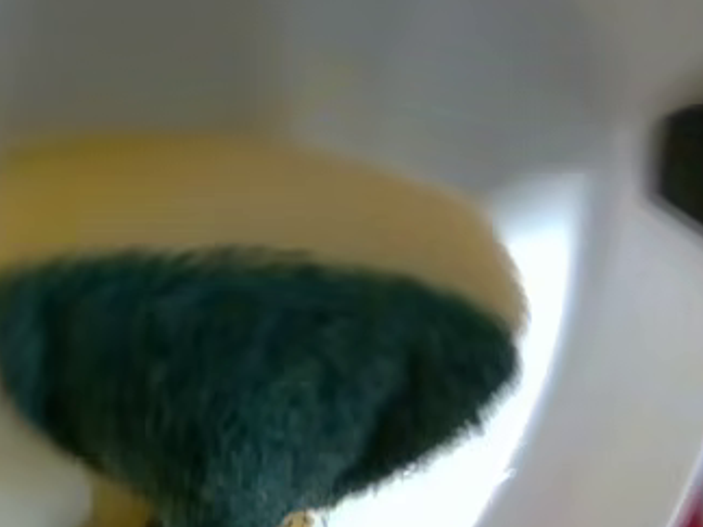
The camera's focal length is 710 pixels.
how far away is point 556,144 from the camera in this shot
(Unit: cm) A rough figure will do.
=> about 12 cm
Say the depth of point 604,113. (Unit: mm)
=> about 124 mm
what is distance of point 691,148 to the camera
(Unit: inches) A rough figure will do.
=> about 5 in
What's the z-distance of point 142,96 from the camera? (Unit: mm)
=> about 85 mm
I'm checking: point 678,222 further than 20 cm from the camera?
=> no
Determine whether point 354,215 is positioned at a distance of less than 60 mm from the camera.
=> no
